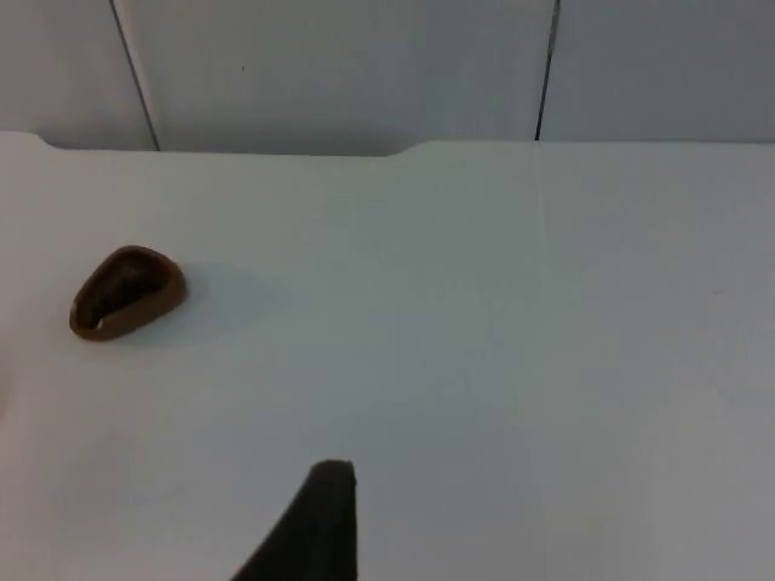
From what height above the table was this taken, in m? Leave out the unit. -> 0.452
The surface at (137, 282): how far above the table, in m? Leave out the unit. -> 0.020
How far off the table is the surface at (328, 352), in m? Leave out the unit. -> 0.000
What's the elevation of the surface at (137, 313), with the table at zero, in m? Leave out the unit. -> 0.017
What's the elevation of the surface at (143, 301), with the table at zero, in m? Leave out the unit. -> 0.026
